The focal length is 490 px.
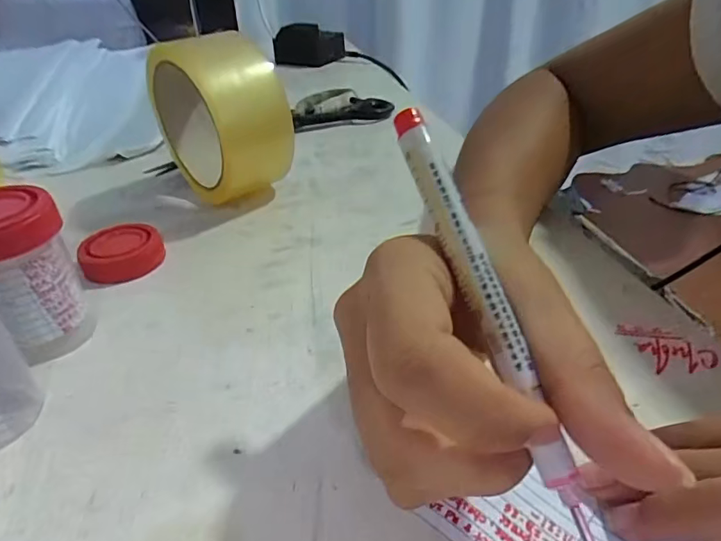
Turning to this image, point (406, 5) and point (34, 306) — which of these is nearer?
point (34, 306)

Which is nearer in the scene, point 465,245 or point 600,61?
point 465,245

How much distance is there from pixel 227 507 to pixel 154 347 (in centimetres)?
8.8

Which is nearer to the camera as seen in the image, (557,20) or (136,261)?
(136,261)

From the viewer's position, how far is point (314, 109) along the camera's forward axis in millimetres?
463

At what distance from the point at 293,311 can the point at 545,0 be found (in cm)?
108.9

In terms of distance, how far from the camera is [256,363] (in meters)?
0.21

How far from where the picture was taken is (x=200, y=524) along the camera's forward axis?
0.496 ft

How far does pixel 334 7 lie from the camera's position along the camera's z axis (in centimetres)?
100.2

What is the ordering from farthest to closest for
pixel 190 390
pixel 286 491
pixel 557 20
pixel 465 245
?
pixel 557 20
pixel 190 390
pixel 286 491
pixel 465 245

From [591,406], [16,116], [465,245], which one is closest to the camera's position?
[591,406]

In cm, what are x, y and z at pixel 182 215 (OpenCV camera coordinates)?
(-11.7, -3.6, 31.8)

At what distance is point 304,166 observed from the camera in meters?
0.38

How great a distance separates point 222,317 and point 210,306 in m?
0.01

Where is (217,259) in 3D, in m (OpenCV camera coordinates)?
(-0.081, -0.006, 0.274)

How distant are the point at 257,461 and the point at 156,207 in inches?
8.84

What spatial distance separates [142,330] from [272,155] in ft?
0.51

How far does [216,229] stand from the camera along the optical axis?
0.997ft

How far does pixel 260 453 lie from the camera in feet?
0.56

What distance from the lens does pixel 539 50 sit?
1.08 meters

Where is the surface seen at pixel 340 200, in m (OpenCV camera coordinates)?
(-0.014, -0.047, 0.329)

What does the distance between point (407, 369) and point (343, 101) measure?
0.43 meters

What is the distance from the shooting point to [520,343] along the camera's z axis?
12.1cm
